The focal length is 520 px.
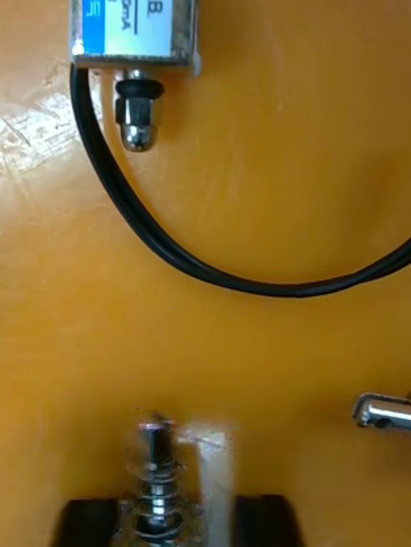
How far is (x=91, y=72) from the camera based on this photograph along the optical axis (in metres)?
0.07

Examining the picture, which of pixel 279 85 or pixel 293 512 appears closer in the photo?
pixel 279 85

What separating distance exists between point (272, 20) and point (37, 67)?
3.3 centimetres

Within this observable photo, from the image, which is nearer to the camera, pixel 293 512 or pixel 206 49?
pixel 206 49

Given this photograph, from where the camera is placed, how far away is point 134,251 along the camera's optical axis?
81 mm

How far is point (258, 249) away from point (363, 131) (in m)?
0.02

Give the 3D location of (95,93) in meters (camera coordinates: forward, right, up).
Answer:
(0.071, -0.015, 0.025)

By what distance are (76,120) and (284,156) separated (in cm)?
3.0

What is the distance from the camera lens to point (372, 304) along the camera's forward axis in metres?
0.09

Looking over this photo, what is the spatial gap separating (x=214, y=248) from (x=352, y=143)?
0.03 m

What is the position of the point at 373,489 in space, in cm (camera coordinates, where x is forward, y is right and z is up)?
(9.9, 3.2, -4.1)

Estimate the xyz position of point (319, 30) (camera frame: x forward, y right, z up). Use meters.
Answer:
(0.070, 0.016, 0.033)

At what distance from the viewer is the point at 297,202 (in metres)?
0.08

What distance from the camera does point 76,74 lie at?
6.5 centimetres

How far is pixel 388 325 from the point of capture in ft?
0.28

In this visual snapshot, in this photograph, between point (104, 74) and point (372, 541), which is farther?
point (372, 541)

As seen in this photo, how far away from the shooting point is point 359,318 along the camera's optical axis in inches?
3.38

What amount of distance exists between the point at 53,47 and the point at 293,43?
33 mm

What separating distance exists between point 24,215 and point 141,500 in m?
0.06

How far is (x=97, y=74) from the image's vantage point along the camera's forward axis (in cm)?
7.0

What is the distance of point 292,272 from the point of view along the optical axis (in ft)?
0.27
